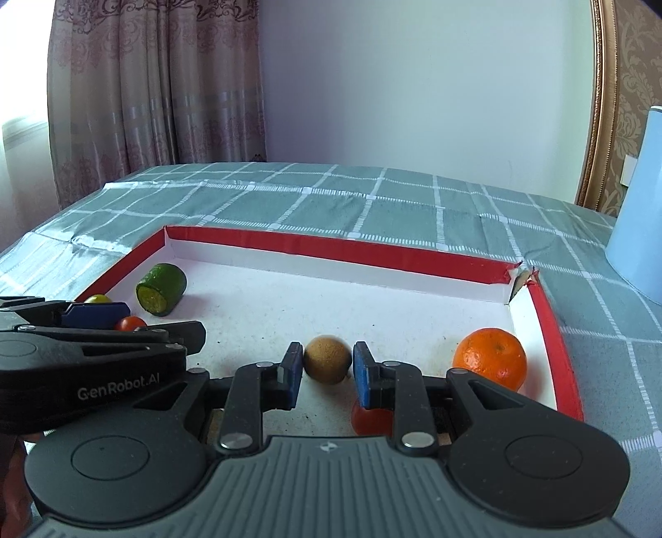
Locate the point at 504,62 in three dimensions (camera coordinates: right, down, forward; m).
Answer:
(0.536, -0.644, 0.654)

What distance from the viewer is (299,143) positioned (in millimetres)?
1182

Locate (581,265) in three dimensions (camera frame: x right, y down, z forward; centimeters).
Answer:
(29.5, -1.3, 27.2)

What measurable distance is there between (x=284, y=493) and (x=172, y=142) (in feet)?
3.640

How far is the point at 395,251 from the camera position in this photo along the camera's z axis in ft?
0.739

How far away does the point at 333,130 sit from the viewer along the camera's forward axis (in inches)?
42.49

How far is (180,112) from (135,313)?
93.4 centimetres

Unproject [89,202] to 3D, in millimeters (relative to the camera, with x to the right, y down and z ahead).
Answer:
(-472, -145, 469)

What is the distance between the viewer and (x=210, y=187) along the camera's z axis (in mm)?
456

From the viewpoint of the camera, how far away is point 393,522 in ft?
0.117

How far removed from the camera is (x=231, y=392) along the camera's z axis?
0.074 meters

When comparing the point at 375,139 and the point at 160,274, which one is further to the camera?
the point at 375,139

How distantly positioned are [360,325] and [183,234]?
0.600 feet

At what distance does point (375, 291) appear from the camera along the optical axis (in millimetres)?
233

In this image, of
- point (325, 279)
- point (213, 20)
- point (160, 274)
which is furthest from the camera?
point (213, 20)

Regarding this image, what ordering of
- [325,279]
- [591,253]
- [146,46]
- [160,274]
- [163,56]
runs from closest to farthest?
[160,274] → [325,279] → [591,253] → [146,46] → [163,56]

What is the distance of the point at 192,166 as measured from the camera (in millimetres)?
612

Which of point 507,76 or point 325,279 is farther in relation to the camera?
point 507,76

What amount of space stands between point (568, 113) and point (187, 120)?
122.0 centimetres

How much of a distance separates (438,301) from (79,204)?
0.673 m

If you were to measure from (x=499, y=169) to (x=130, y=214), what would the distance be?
98.8cm

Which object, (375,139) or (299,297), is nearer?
(299,297)

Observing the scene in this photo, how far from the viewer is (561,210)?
41.9 centimetres
